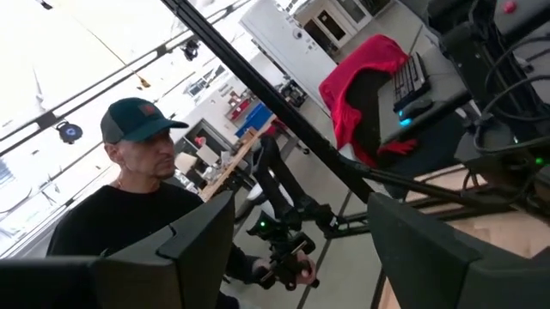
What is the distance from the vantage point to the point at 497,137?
334 mm

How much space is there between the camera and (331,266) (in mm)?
2256

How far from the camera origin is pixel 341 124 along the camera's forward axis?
1.58m

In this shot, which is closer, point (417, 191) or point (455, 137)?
point (417, 191)

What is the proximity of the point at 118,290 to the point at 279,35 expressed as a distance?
4.59m

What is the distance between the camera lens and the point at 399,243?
83 millimetres

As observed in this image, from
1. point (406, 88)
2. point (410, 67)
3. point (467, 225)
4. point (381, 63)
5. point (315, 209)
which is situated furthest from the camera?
point (381, 63)

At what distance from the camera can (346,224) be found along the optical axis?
903 millimetres

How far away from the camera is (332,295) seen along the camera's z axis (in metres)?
2.00

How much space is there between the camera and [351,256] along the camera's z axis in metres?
2.16

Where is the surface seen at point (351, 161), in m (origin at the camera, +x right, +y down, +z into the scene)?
(0.186, 0.015, 0.675)

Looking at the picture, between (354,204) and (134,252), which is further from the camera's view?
(354,204)

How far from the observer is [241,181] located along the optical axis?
359.7cm

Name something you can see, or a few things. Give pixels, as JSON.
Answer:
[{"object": "person", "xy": [137, 197]}]

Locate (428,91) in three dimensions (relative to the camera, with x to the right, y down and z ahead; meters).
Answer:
(0.554, -0.232, 1.001)

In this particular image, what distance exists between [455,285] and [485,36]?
0.43 meters

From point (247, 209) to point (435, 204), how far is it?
2798 millimetres

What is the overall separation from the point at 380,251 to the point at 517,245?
1.872 ft
